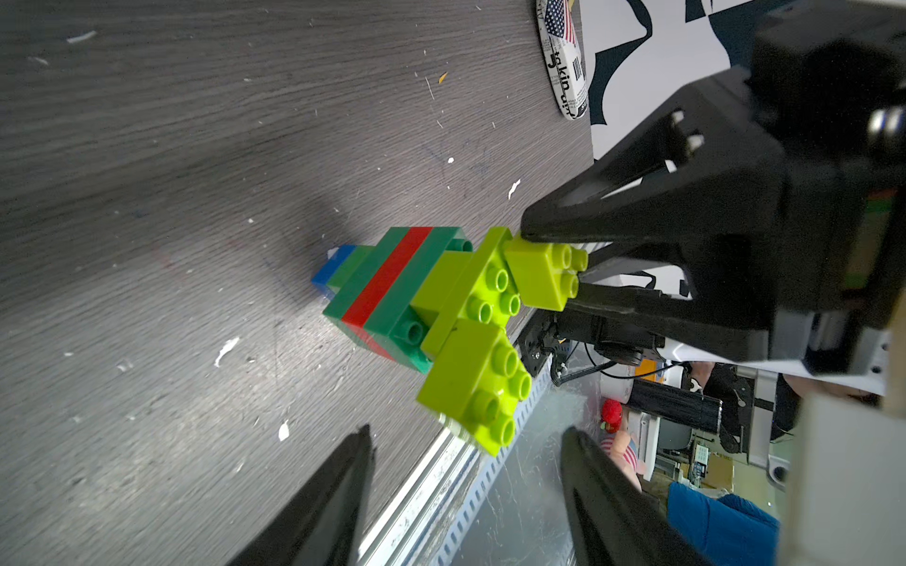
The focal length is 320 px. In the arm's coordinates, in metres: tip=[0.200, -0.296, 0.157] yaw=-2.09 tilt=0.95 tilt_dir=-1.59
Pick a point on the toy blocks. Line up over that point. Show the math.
Toy blocks: at (391, 289)
Where the gripper would land: (274, 354)
Error right in the image ≈ 0.022 m
Error up in the image ≈ 0.039 m
Image right, in the arm's axes = (cos(yaw), sin(yaw)) = (cos(-2.09), sin(-2.09)) = (-0.496, -0.868)
Image up, in the arm's axes = (-sin(yaw), cos(yaw)) = (0.868, -0.496)
Move = error right × image right + error up × image up = 0.022 × (-0.496, -0.868) + 0.039 × (0.868, -0.496) = (0.023, -0.038) m
Target = tip + move = (0.200, -0.296) + (0.023, -0.038) = (0.223, -0.334) m
Length of the move = √(0.023² + (-0.038)²) = 0.044 m
Lined up already (within 0.02 m)? 0.044 ≥ 0.02, so no
